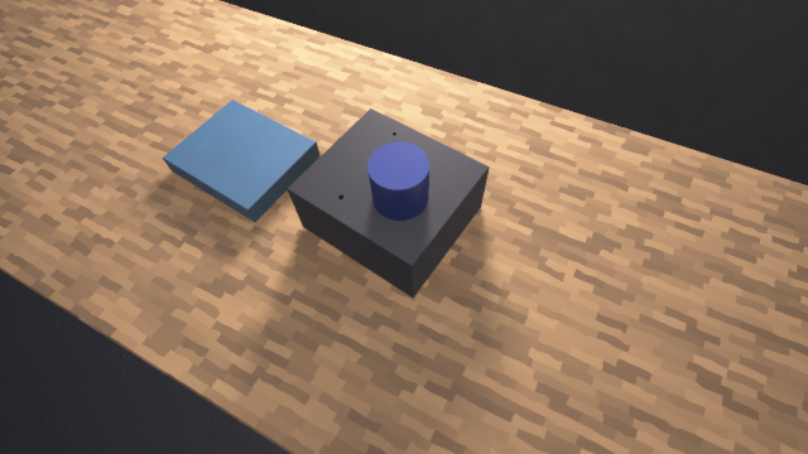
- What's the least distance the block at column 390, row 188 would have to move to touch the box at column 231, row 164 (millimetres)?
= 50
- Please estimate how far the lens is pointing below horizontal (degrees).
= 58
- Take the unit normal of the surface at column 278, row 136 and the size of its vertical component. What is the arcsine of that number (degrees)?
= 90
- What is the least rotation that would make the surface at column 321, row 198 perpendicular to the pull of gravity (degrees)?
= 0
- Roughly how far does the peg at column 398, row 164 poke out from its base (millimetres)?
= 49
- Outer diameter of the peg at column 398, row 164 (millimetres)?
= 55
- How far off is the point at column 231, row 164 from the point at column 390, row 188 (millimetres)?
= 243
